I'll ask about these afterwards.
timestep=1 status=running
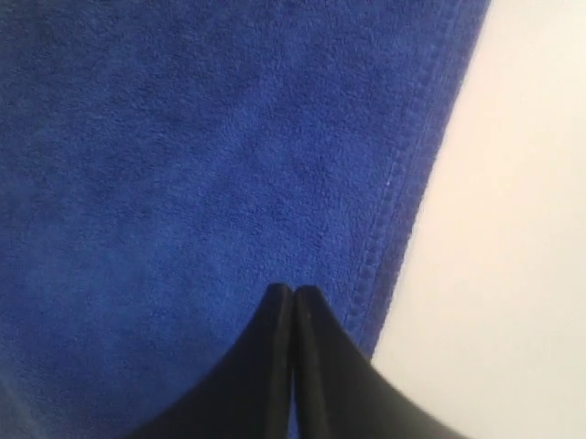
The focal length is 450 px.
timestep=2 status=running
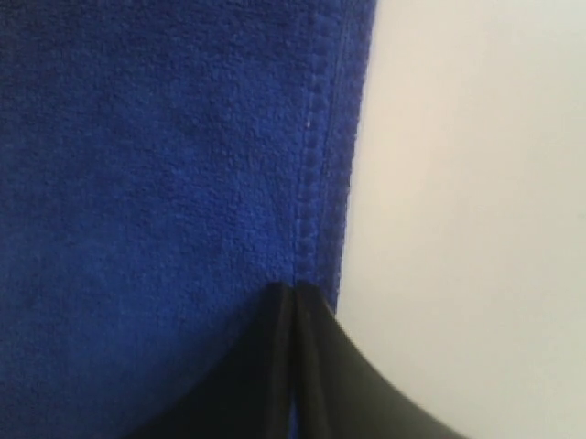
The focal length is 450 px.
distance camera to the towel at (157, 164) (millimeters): 112
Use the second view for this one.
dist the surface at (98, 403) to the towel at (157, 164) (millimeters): 63
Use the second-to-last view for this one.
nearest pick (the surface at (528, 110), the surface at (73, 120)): surface at (528, 110)
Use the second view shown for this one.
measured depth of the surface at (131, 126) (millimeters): 111
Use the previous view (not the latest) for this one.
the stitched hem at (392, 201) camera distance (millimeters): 164
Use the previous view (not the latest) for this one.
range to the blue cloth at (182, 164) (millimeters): 179
